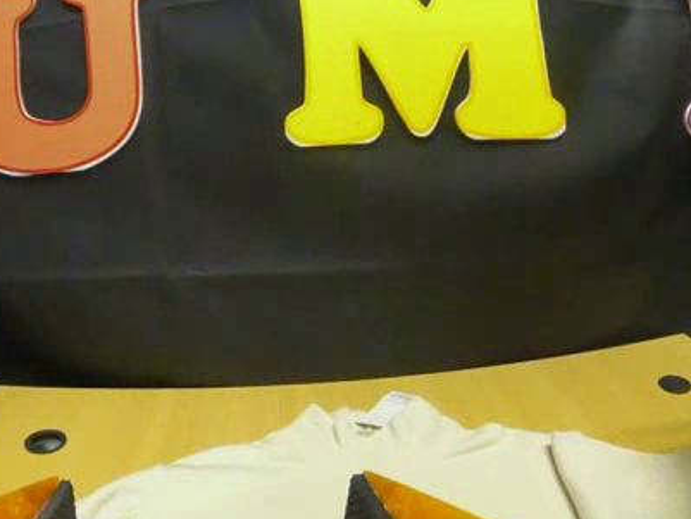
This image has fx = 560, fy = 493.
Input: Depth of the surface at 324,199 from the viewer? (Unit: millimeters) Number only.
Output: 649
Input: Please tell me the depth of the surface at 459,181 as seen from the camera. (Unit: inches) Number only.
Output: 25.7
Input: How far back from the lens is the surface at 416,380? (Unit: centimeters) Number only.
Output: 73.7
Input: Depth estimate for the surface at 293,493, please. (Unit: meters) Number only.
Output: 0.491
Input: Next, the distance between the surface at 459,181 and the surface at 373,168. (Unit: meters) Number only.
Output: 0.107
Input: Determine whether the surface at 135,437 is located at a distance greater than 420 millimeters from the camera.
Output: Yes
